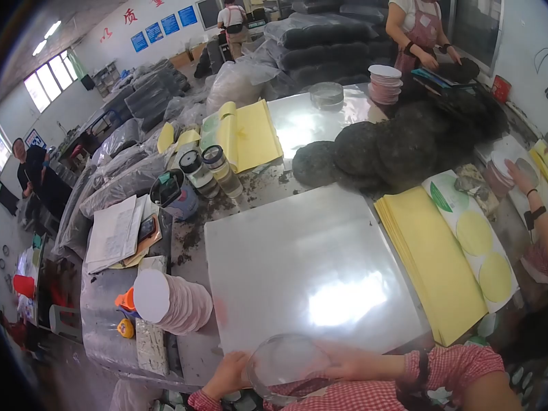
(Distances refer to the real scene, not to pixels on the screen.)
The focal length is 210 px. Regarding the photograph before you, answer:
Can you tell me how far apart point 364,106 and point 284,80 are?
0.994m

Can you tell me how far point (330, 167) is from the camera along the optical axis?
66.7cm

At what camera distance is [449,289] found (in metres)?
0.378

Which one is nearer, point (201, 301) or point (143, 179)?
point (201, 301)

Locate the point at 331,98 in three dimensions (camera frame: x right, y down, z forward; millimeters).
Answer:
(259, -501, 864)

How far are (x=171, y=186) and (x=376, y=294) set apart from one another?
74.5 cm

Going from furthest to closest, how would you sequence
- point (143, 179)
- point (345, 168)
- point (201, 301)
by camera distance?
point (143, 179)
point (345, 168)
point (201, 301)

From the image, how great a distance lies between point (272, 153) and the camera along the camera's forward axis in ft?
2.545

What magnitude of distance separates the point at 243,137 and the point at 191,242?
0.480 m

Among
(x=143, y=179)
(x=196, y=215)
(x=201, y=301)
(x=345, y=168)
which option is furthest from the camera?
(x=143, y=179)

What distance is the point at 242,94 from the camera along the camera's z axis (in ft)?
5.837

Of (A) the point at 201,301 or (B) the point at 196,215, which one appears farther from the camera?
(B) the point at 196,215

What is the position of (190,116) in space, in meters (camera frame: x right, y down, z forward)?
(-0.932, -0.959, 2.016)

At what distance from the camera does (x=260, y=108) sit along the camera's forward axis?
0.966 metres

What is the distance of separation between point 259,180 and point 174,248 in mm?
391

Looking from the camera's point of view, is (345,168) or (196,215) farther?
(196,215)

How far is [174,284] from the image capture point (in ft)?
1.441

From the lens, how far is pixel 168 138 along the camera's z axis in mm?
868

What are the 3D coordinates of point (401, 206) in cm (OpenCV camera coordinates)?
(37.2, 0.2, 53.2)

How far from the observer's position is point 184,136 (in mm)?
929

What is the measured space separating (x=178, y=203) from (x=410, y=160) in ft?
2.453

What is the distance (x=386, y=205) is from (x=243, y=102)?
1.806 m

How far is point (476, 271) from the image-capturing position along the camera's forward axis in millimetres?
355
